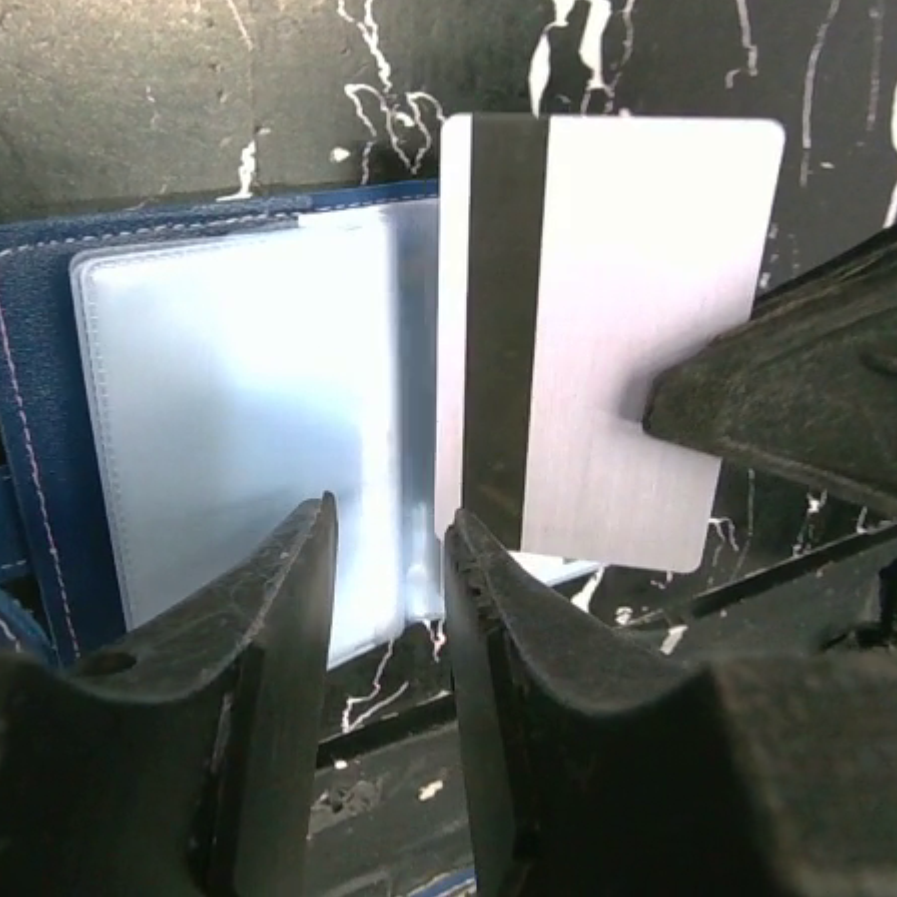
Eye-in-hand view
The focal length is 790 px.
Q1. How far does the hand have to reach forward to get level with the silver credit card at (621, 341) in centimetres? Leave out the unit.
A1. 2.0

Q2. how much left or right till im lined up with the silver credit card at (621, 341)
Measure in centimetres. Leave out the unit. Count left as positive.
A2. -4.2

